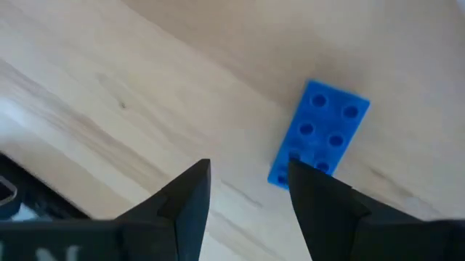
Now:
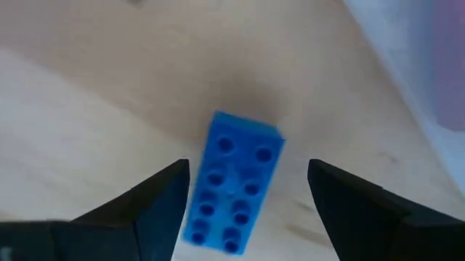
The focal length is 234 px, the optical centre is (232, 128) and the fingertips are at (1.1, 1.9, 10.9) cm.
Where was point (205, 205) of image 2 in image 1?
[294, 151]
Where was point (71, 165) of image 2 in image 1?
[180, 117]
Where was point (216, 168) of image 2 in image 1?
[308, 120]
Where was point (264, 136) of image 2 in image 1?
[352, 96]
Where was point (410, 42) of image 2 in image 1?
out of view
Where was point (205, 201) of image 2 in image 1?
[295, 147]
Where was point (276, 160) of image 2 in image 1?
[361, 118]
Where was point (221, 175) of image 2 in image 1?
[311, 126]
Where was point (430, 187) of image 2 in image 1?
out of view
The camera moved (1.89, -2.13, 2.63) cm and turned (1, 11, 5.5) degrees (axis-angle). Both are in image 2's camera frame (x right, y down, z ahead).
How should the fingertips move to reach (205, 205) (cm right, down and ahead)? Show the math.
Same point in image 1: (294, 151)
Lens distortion: small
Without the rotation = (294, 151) rotated by (-1, -11, -5.5) degrees = (250, 151)
Shift in y = 151 - 205 = -54 px
Pixels from centre = 151 - 128 = 23 px
Depth = (focal length * move down - pixels from centre * move ahead) / shift = (234 * (-2.13) - 23 * 2.63) / (-54) = (-498.42 - 60.49) / (-54) = -558.91 / (-54) = 10.4 cm
Right of the camera = (x - centre x) * depth / focal length = (205 - 232) * 10.4 / 234 = -1.2 cm
Down from the camera = (y - centre y) * depth / focal length = (205 - 128) * 10.4 / 234 = 3.4 cm
Offset = (right, down, depth) - fingertips = (-1.2, 3.4, 10.4) - (1.1, 1.9, 10.9) = (-2.3, 1.5, -0.5) cm
Between the fingers? maybe
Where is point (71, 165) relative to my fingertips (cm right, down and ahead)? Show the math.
Same point in image 1: (180, 117)
Lens distortion: small
Without the rotation = (180, 117) rotated by (-1, -11, -5.5) degrees = (130, 128)
Shift in x = 130 - 71 = 59 px
Pixels from centre = 130 - 232 = -102 px
Depth = (focal length * move right - pixels from centre * move ahead) / shift = (234 * 1.89 - (-102) * 2.63) / 59 = (442.26 - (-268.26)) / 59 = 710.52 / 59 = 12.0 cm
Right of the camera = (x - centre x) * depth / focal length = (71 - 232) * 12.0 / 234 = -8.3 cm
Down from the camera = (y - centre y) * depth / focal length = (165 - 128) * 12.0 / 234 = 1.9 cm
Offset = (right, down, depth) - fingertips = (-8.3, 1.9, 12.0) - (1.1, 1.9, 10.9) = (-9.4, 0.0, 1.1) cm
Between the fingers? no
